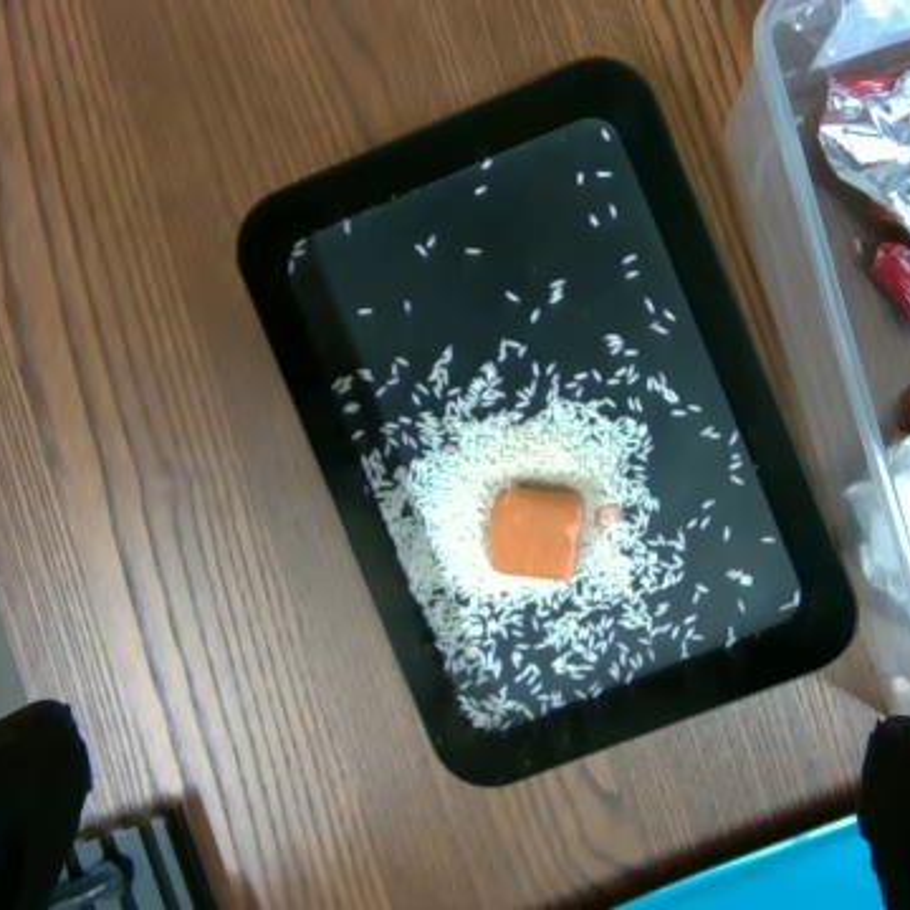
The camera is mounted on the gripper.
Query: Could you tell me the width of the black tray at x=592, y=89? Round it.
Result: 20 cm
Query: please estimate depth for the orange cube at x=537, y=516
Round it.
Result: 36 cm
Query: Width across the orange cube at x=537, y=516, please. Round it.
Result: 4 cm
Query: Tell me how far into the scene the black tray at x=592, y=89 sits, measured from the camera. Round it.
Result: 37 cm
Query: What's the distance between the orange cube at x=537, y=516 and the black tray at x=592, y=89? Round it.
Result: 19 cm
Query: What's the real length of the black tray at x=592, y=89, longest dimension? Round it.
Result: 29 cm
